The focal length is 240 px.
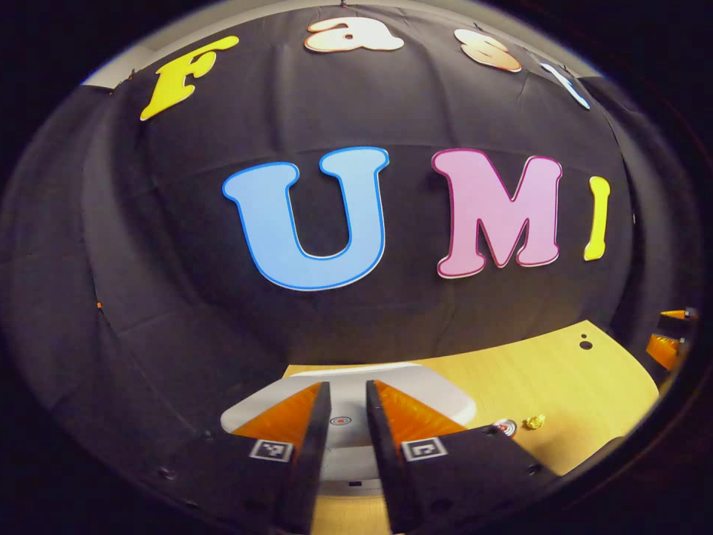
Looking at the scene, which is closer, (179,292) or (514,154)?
(514,154)

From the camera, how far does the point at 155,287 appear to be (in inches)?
18.86

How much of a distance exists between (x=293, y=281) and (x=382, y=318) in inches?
9.11

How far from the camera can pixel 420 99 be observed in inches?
13.58

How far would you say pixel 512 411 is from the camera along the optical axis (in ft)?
1.22

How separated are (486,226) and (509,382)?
18.33 inches

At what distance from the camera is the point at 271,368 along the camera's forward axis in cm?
64.4

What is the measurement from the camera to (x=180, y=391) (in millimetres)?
508

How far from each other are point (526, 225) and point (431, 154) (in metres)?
0.29

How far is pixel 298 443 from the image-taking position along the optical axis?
2.48 inches

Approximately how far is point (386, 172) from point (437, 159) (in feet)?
0.34

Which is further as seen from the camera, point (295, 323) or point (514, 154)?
point (295, 323)

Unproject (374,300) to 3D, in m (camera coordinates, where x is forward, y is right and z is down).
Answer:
(0.537, 0.042, 0.086)

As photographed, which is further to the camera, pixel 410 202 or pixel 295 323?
pixel 295 323

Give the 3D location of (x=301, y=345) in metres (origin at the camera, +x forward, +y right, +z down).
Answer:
(0.608, -0.151, 0.244)

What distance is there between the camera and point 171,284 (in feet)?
1.65

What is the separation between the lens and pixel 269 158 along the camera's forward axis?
1.324ft
